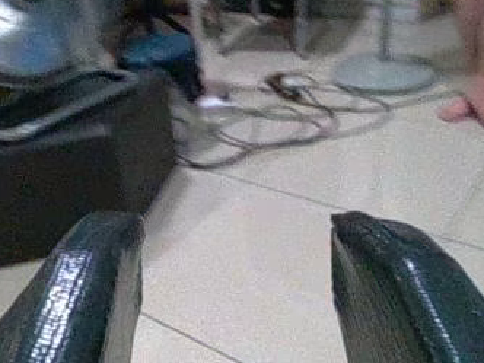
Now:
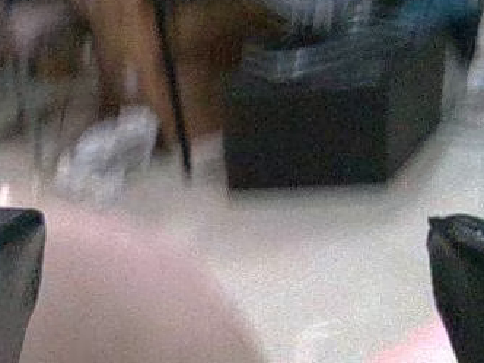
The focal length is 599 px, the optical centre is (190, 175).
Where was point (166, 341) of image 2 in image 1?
out of view
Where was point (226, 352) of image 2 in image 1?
out of view
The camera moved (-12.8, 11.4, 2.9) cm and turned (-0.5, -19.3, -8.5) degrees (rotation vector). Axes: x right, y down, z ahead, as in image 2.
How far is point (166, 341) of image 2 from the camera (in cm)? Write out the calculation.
Match in image 1: out of view, so can't triangulate
Depth ≈ 52.9 cm
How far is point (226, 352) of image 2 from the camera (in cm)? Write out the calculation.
Match in image 1: out of view, so can't triangulate
Depth ≈ 52.5 cm
